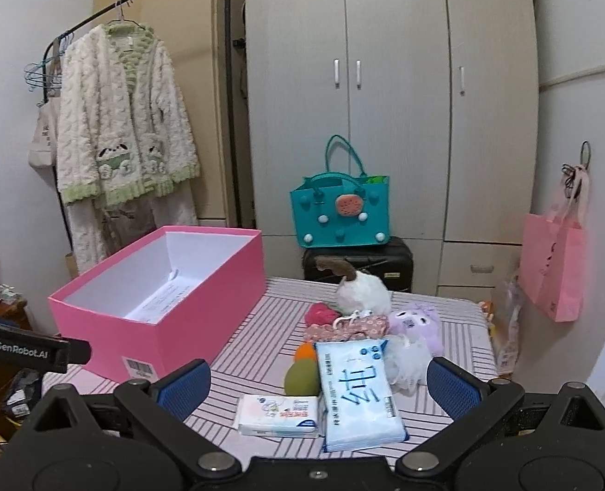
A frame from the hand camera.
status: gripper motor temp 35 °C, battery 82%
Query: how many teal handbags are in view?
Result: There is one teal handbag.
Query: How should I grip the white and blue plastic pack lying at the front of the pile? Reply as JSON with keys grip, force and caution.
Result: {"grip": "pinch across the sides of the pack", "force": "light to moderate", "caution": "soft wrapper may crease or tear, so don't squeeze hard"}
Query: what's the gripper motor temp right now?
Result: The gripper motor is at 35 °C.
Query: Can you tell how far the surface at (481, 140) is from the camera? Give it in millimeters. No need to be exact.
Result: 1060
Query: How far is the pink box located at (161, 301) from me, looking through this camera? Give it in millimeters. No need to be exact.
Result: 559
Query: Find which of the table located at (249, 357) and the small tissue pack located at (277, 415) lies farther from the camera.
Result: table
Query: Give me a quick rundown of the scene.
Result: It's an indoor room with a striped surface in front of the gripper, holding an open pink box and a pile of soft items and plastic packs. Behind it are pale cupboards with a bag sitting on a black case. A fluffy cardigan hangs on the left and a pink bag hangs on the right wall.
